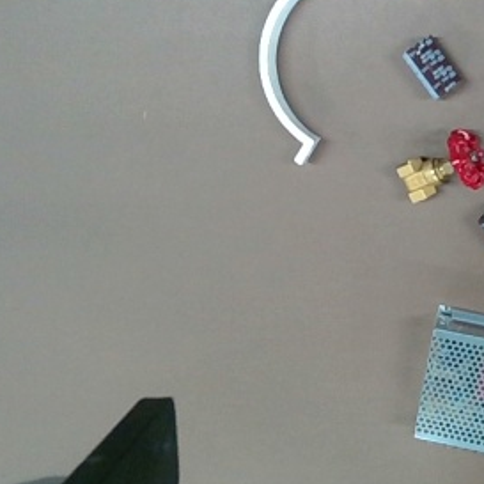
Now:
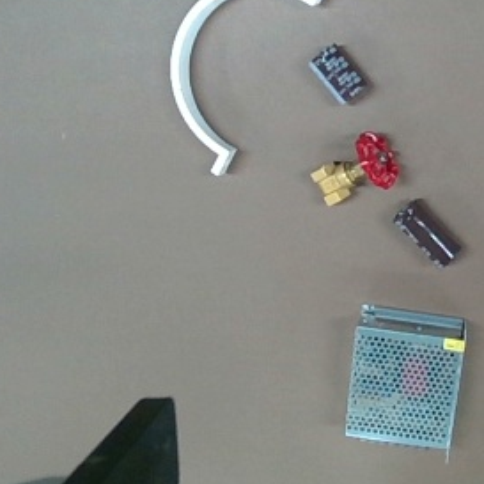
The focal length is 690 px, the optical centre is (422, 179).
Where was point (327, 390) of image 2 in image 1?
[396, 390]
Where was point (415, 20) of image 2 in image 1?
out of view
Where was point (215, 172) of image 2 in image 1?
[298, 161]
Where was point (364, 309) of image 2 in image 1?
[441, 310]
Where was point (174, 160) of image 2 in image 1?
[256, 146]
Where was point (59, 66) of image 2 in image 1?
[144, 43]
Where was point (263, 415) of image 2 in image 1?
[329, 410]
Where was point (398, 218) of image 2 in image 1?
[483, 220]
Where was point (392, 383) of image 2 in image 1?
[467, 389]
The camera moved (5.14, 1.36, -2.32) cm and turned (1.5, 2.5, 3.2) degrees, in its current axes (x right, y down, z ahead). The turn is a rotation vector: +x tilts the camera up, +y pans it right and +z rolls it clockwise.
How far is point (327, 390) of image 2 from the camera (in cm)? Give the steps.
Same point in image 1: (396, 390)
Lens distortion: small
Corrected for the turn = (396, 390) rotated by (-1.5, -2.5, -3.2) degrees = (378, 412)
Parallax in x = 378 − 327 = 51 px
Pixels from centre = 378 − 422 = -44 px
Depth = (focal length × move right − pixels from centre × move ahead) ÷ parallax = (690 × 5.14 − (-44) × (-2.32)) ÷ 51 = (3546.6 − 102.08) ÷ 51 = 3444.52 ÷ 51 = 67.5 cm
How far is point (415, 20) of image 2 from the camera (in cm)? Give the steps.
Same point in image 1: out of view, so can't triangulate
Depth ≈ 60.0 cm
